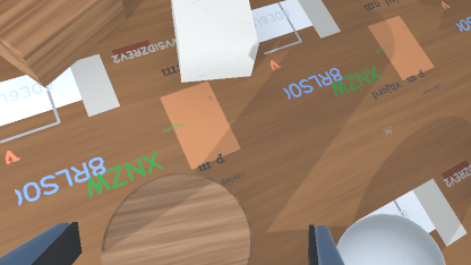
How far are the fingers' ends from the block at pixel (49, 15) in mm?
157
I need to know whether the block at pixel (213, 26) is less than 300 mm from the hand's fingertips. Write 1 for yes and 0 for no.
1
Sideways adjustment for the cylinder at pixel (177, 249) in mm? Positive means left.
6
